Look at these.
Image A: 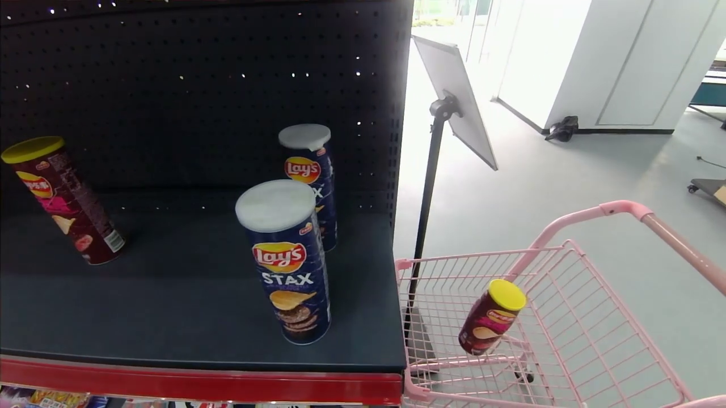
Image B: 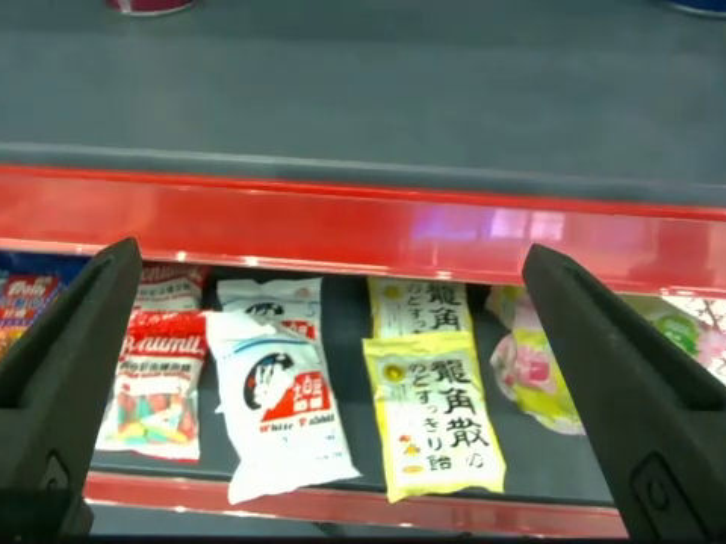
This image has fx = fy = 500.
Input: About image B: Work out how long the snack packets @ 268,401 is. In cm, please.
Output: approx. 18.4 cm
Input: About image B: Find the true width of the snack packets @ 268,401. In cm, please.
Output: approx. 12.7 cm
